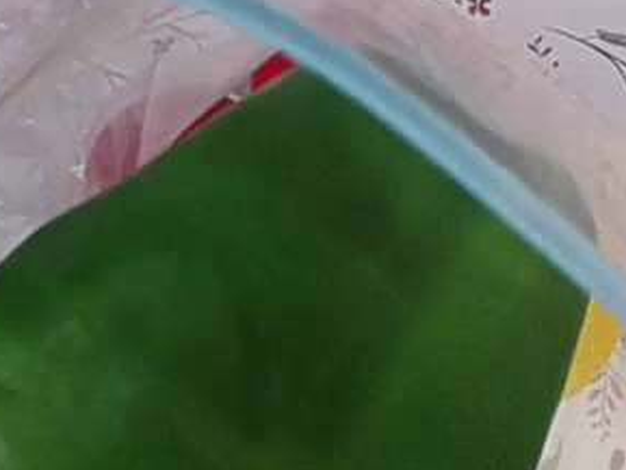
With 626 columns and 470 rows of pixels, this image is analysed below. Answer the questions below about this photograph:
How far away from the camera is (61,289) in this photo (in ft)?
0.22

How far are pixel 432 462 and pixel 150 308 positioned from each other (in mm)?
34

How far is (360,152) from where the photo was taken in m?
0.09

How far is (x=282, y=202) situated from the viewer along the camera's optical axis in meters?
0.08

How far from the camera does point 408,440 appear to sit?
0.246 ft

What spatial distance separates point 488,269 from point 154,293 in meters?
0.04

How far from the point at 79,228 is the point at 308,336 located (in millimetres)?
25

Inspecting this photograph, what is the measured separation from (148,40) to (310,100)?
248 mm

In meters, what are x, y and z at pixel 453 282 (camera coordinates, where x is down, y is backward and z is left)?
(0.006, -0.085, -0.016)

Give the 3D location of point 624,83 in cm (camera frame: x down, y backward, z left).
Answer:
(-6.2, -29.2, -13.4)

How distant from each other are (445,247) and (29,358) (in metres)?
0.05

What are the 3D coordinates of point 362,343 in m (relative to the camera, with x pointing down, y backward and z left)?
(0.011, -0.076, -0.005)

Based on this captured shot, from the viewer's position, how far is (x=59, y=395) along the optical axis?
0.202 ft

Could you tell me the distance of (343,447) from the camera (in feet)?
0.23

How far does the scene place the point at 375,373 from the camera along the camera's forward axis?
0.249 ft

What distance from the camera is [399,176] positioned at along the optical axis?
0.284 feet

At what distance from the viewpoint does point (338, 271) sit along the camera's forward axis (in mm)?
78
